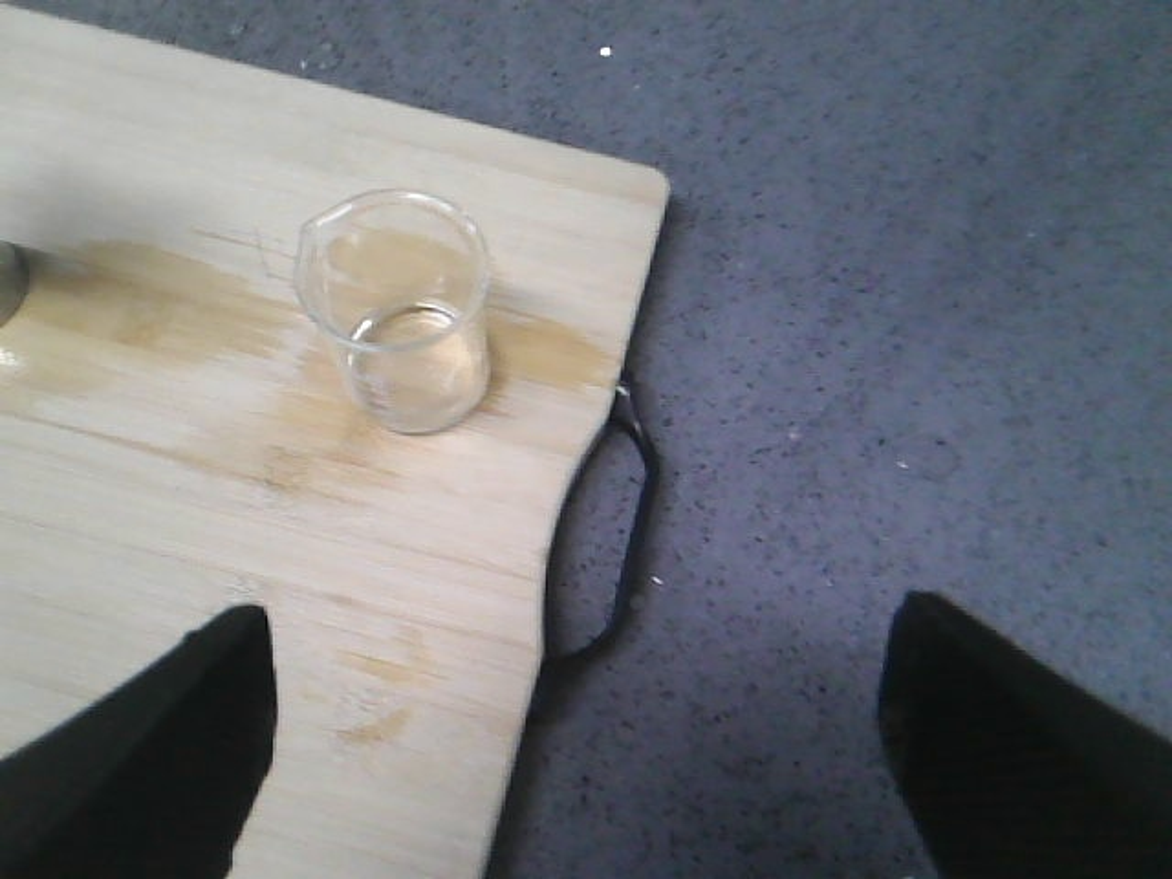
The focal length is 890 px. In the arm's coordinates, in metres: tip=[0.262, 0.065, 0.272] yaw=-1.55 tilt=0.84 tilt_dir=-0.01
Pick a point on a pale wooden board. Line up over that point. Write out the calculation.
Pale wooden board: at (193, 467)
Spot straight below the gripper: (582, 785)
Gap right in the picture: about -0.112 m
Gap up in the picture: about 0.086 m
Picture right, in the arm's axes = (cos(yaw), sin(yaw)) = (cos(-1.55), sin(-1.55)) = (0.021, -1.000)
Picture up, in the arm's axes = (-sin(yaw), cos(yaw)) = (1.000, 0.021)
Move = gap right * picture right + gap up * picture up = -0.112 * (0.021, -1.000) + 0.086 * (1.000, 0.021) = (0.084, 0.114) m
Goal = tip + move = (0.262, 0.065) + (0.084, 0.114) = (0.346, 0.179) m
Length of the move = sqrt(0.084^2 + 0.114^2) = 0.142 m
Lined up already (within 0.02 m)? 0.142 >= 0.02, so no
